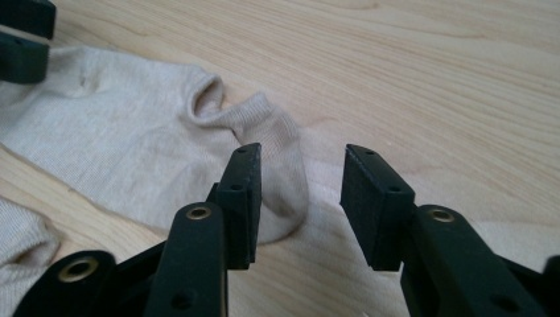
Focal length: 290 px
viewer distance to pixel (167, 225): 12.2cm.
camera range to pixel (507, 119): 13.6cm.
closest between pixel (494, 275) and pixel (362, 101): Pixel (494, 275).
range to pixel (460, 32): 16.7cm.
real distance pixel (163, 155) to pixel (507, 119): 16.7cm.
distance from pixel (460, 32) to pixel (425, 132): 7.8cm.
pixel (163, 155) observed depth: 14.0cm.
